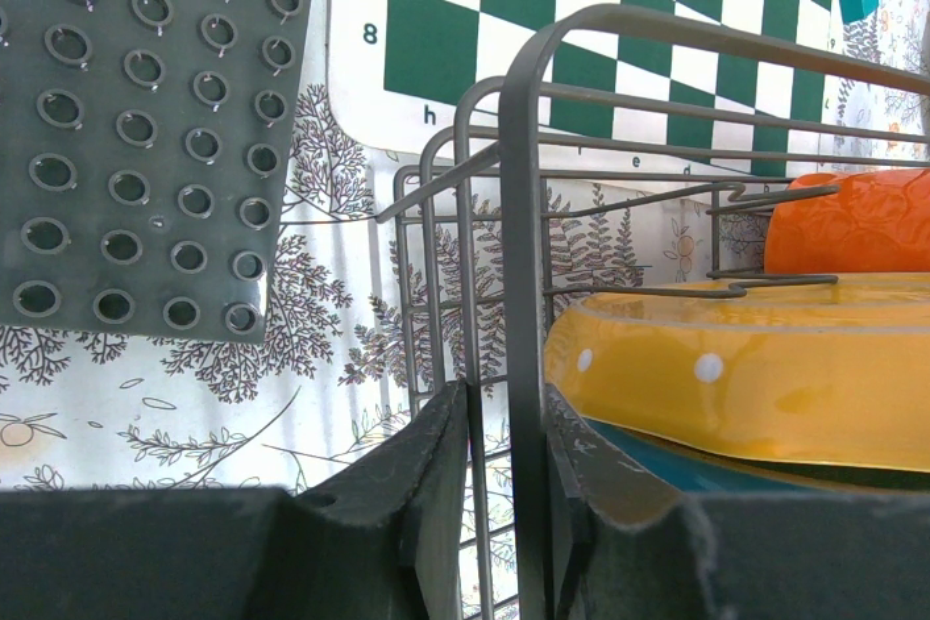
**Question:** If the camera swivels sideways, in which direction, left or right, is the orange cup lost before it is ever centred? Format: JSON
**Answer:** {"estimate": "left"}

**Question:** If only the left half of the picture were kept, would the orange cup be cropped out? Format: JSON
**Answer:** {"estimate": "yes"}

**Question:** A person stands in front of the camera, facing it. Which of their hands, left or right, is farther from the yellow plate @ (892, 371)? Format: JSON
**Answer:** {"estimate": "right"}

